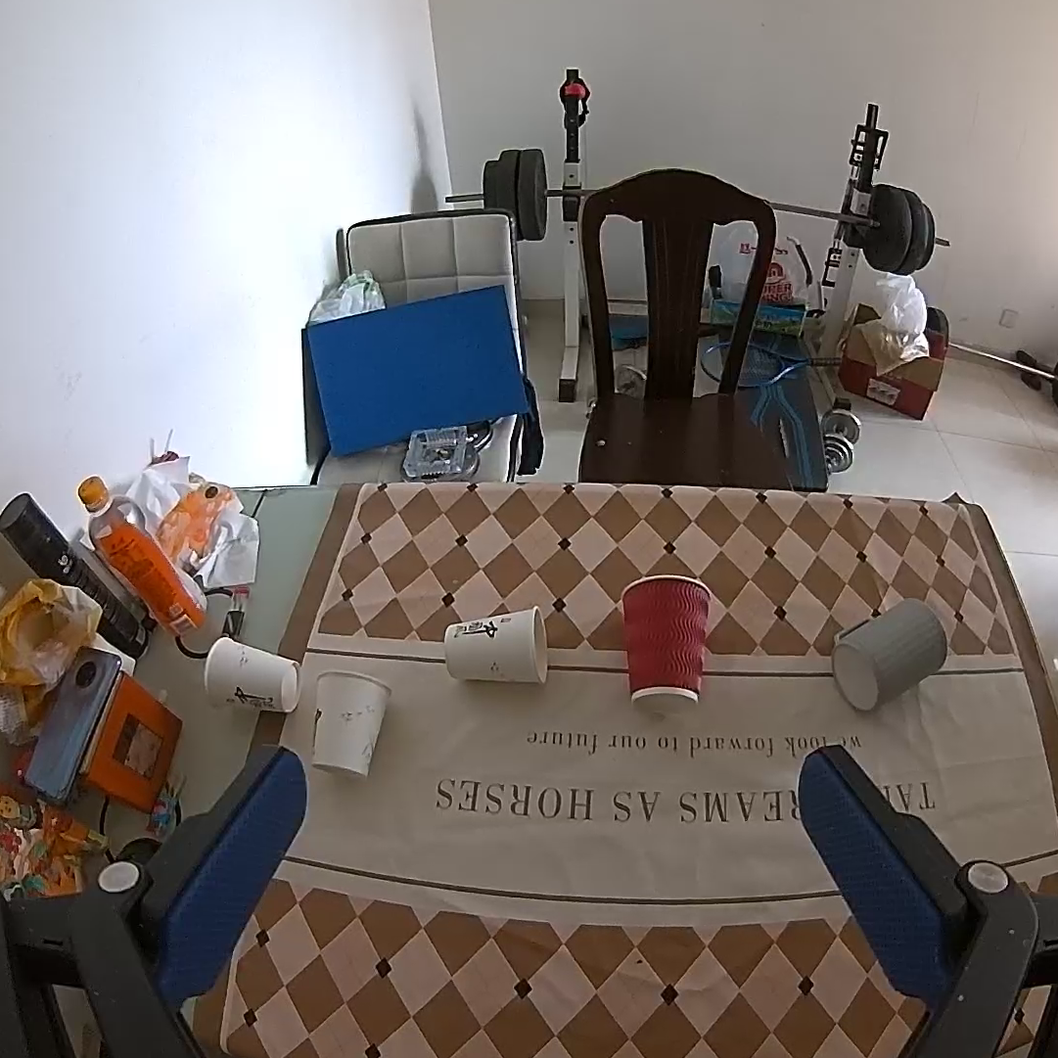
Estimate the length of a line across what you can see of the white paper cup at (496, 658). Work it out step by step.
Actual size ≈ 6.2 cm
Opposite edges: (496, 616), (496, 681)
Size in the image = 681 - 616 = 65 px
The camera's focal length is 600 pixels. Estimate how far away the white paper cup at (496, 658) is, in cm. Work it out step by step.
Distance = focal length * actual size / size in the image = 600 * 6.2 / 65 = 57.2 cm
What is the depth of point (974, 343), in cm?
220.2
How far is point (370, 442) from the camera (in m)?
1.237
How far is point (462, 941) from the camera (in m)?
0.444
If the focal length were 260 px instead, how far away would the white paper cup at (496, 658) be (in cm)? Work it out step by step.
Distance = focal length * actual size / size in the image = 260 * 6.2 / 65 = 24.8 cm
